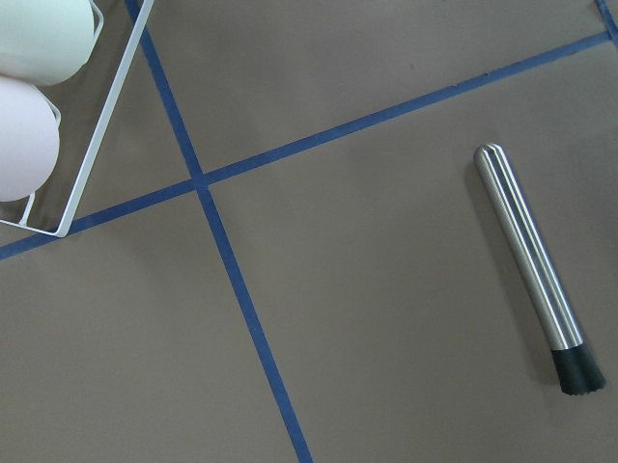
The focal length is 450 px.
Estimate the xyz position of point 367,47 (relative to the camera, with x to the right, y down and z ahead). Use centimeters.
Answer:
(5.0, -16.2, 38.9)

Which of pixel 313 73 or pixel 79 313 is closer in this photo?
pixel 79 313

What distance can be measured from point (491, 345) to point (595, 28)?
12.10 inches

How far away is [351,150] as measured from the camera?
37.5 cm

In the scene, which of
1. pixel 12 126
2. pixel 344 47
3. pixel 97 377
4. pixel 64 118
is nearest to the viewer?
pixel 12 126

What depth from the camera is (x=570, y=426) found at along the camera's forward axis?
0.361 meters

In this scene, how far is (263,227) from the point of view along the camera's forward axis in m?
0.361

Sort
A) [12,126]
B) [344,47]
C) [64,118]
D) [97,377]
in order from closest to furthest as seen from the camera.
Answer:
1. [12,126]
2. [97,377]
3. [64,118]
4. [344,47]

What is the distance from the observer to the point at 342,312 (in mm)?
357

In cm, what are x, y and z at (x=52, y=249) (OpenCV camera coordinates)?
(-19.7, 1.2, 34.4)

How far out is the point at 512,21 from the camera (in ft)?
1.326

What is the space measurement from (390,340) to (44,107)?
0.288 metres

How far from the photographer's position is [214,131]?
1.205 feet

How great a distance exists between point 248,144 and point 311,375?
0.630ft

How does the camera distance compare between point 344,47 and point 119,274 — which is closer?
point 119,274

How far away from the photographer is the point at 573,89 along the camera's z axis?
40.1cm

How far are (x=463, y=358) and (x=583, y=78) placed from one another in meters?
0.274

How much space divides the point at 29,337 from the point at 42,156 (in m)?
0.151

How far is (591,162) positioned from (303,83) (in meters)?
0.261

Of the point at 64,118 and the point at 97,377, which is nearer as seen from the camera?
the point at 97,377

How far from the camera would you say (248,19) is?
1.254 ft

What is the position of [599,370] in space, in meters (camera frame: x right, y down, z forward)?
(0.230, 0.109, 0.355)

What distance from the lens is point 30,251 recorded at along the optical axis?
1.123 feet
